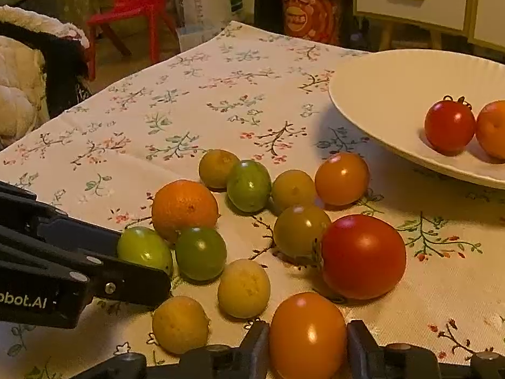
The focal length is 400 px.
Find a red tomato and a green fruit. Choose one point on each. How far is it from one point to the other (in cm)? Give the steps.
Red tomato: at (363, 253), depth ≈ 17.1 cm
Green fruit: at (249, 185), depth ≈ 22.8 cm
Gap across the image ≈ 6.8 cm
Depth gap = 22.8 - 17.1 = 5.7 cm
Total distance = √(gap across the image² + depth gap²) = √(6.8² + 5.7²) = 8.9 cm
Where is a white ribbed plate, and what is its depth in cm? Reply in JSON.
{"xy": [384, 92], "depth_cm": 29.9}
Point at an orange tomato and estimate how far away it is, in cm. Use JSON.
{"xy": [305, 328], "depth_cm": 13.4}
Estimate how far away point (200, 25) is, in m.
1.439
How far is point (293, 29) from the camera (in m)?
1.351
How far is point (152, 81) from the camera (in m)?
0.413
